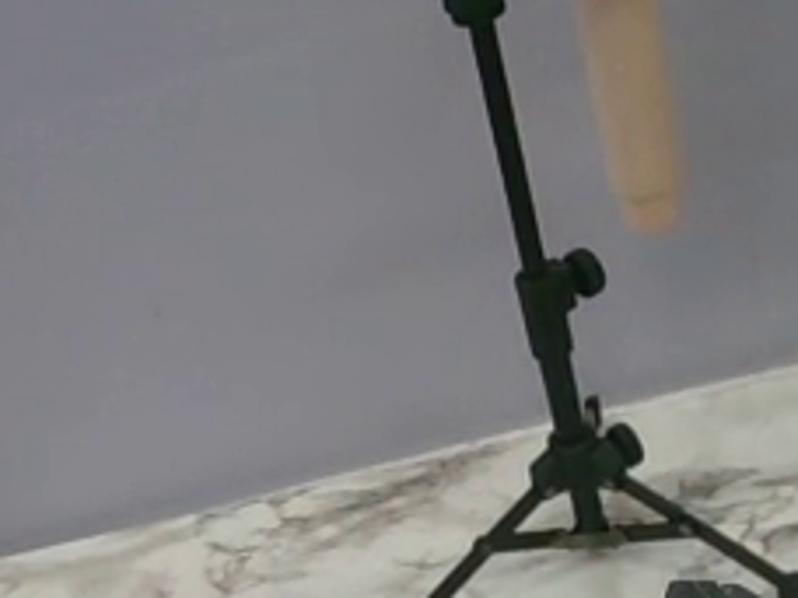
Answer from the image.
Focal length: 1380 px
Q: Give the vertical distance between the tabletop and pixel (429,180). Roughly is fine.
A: 154 mm
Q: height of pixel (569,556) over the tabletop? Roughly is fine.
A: 0 mm
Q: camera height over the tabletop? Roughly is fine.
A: 443 mm
